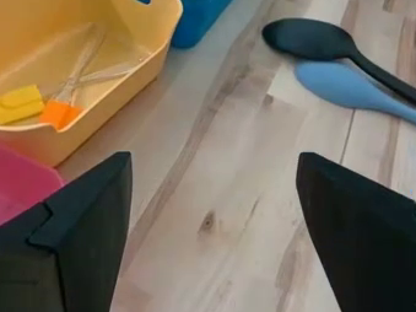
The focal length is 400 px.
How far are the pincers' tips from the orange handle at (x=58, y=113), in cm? 27.1 centimetres
